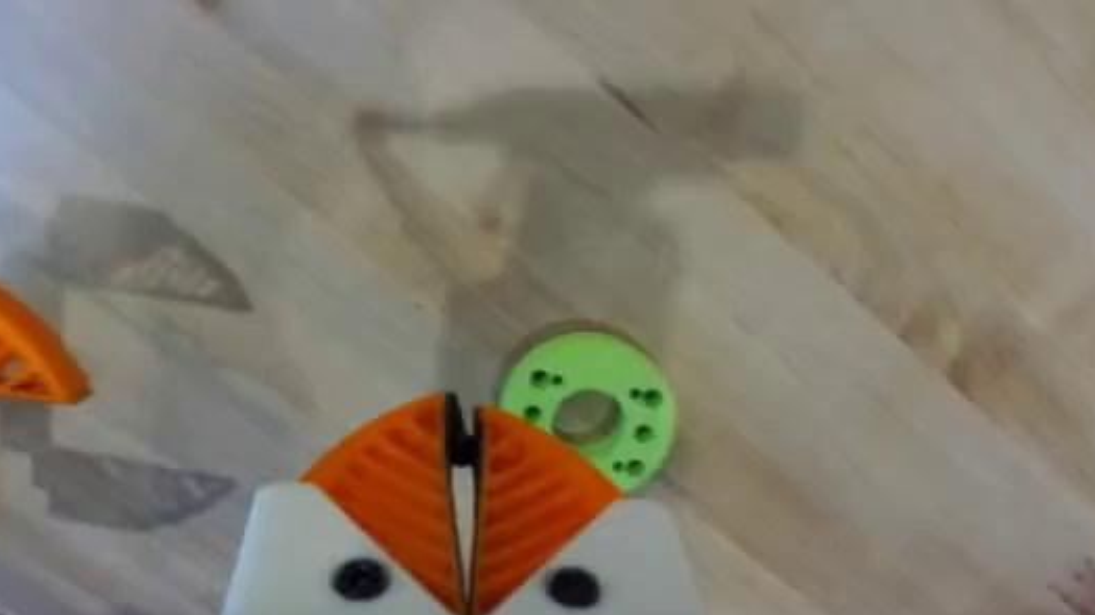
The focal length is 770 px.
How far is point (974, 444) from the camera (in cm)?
41.3
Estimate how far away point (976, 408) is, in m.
0.407
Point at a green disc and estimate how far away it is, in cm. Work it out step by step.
Position in the image: (590, 408)
Endpoints: (528, 350), (670, 446)
Size in the image = √((670 - 528)² + (446 - 350)²) = 171 px
Real size ≈ 9.1 cm
Depth = focal length × real size / size in the image = 770 × 9.1 / 171 = 41.0 cm
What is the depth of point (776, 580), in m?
0.442
